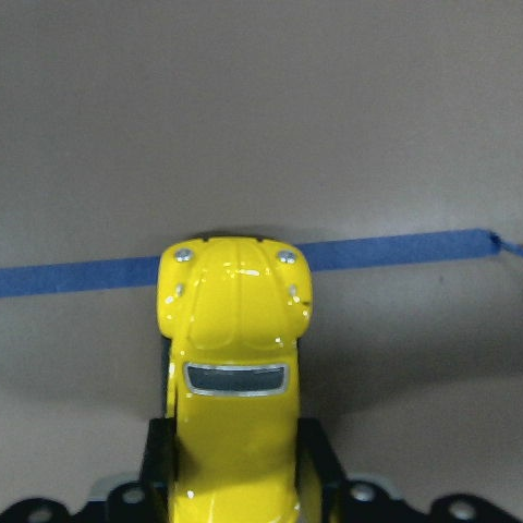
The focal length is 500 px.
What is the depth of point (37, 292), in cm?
17.6
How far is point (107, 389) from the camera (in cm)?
18.1
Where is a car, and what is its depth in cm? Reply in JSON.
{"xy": [232, 360], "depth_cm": 14.5}
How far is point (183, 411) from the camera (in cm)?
14.3
